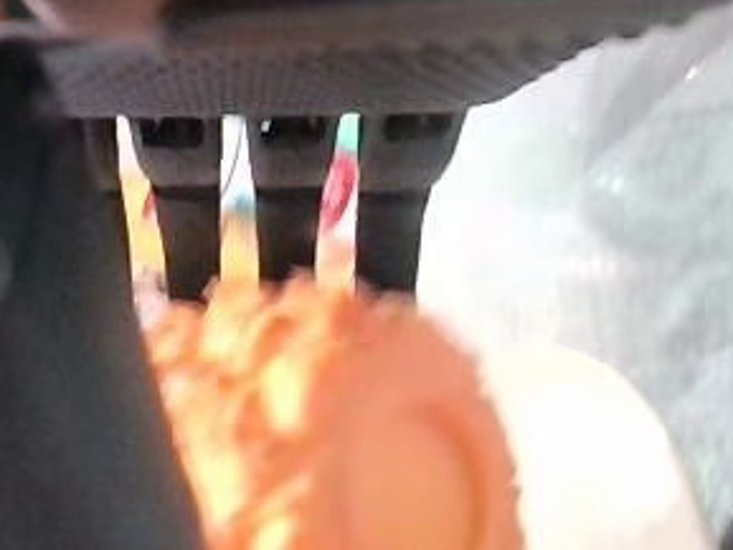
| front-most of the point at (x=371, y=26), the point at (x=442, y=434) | the point at (x=371, y=26) |
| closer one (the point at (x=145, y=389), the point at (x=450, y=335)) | the point at (x=145, y=389) |
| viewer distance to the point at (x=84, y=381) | 5.8 cm |
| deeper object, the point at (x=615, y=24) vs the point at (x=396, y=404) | the point at (x=396, y=404) |
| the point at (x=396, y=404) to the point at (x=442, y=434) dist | 1.1 cm |
